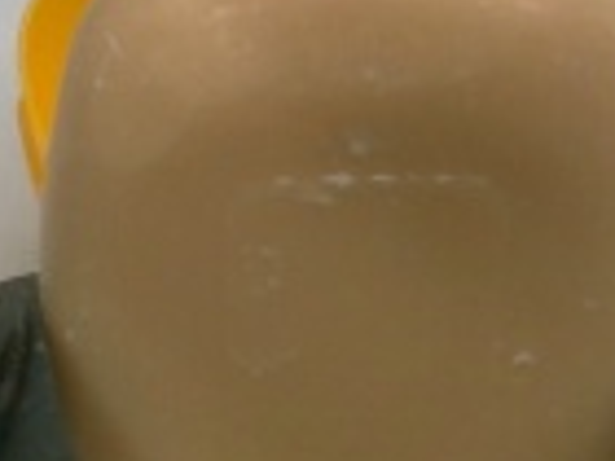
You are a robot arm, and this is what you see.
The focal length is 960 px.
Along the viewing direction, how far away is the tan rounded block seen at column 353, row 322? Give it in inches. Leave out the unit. 3.1
